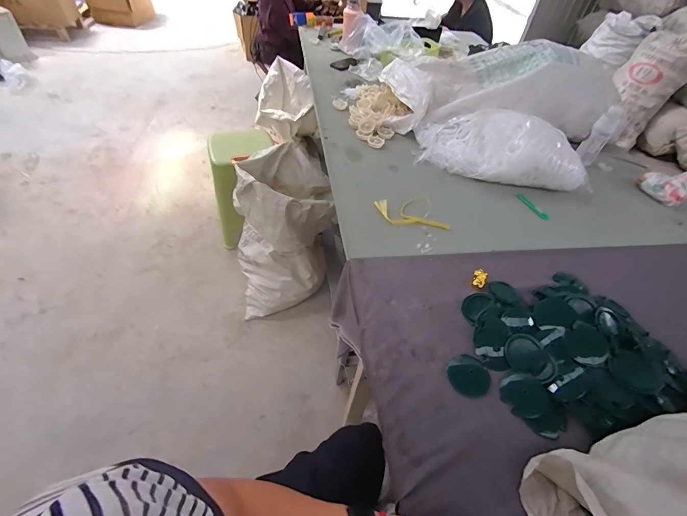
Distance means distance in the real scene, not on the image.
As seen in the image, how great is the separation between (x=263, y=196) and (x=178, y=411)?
772mm

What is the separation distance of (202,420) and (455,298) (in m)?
0.929

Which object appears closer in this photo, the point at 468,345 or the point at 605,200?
the point at 468,345

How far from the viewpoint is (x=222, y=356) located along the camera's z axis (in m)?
1.223

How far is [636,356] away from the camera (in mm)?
549

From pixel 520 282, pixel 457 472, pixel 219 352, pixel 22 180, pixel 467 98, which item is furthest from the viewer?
pixel 22 180

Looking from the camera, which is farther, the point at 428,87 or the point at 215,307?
the point at 215,307

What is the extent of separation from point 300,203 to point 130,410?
88.0cm

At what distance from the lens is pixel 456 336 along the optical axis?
0.624 meters

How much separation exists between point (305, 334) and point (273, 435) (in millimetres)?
349

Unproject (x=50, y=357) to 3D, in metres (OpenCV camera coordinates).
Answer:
(-1.066, 0.362, 1.202)

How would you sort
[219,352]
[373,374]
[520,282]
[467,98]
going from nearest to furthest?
1. [373,374]
2. [520,282]
3. [467,98]
4. [219,352]

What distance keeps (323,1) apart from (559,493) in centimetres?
282.4

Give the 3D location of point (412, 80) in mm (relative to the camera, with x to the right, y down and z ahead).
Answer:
(232, -594, 1108)

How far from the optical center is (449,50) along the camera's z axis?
1803mm

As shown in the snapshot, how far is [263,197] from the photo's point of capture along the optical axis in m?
1.073

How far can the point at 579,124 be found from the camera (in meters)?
1.125

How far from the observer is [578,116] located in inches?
43.98

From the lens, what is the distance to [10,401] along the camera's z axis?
1117 mm

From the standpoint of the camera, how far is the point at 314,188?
1.277 m

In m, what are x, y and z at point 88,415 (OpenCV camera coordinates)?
(-0.829, 0.511, 1.070)

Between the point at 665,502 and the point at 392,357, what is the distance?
0.360 metres

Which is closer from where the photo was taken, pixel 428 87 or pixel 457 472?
pixel 457 472
